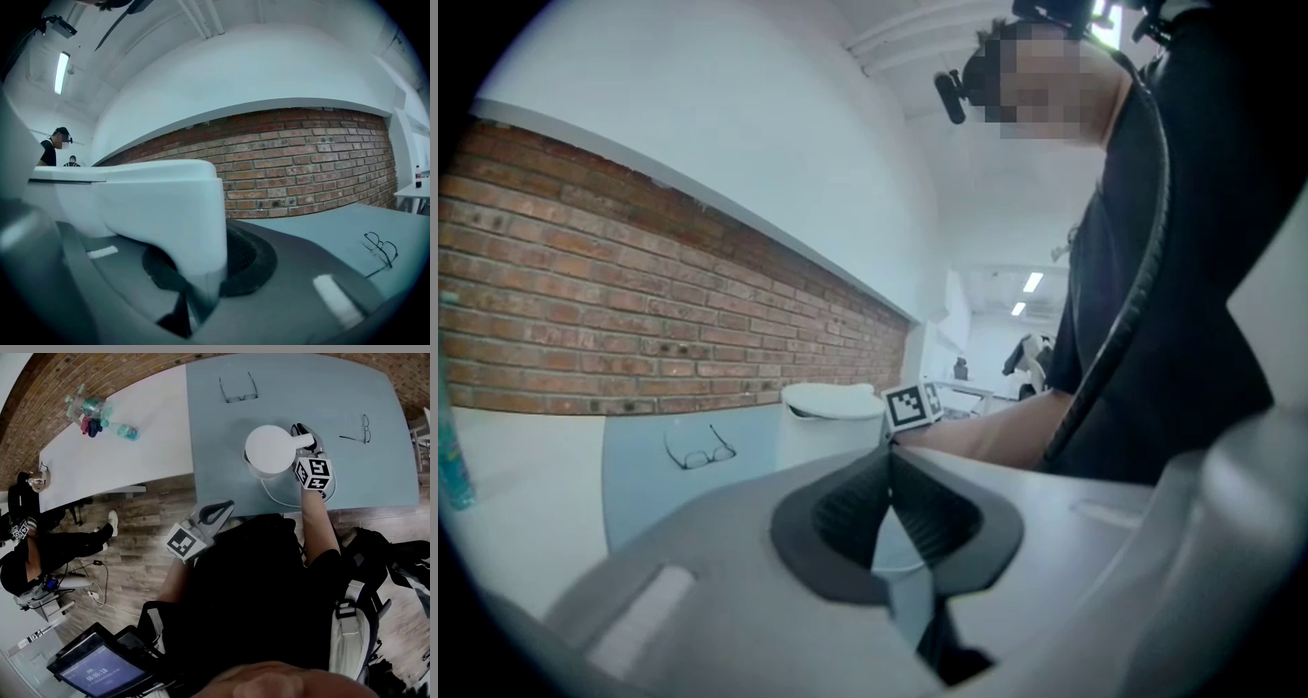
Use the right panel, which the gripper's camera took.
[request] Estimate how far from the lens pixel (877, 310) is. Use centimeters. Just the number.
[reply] 152.6
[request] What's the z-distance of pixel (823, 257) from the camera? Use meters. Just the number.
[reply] 0.842
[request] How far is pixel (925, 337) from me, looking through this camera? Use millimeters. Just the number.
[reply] 2070
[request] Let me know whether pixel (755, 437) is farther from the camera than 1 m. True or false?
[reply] False.
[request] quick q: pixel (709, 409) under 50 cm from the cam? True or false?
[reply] False.
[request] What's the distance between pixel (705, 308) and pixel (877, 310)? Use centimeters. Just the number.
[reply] 112.9
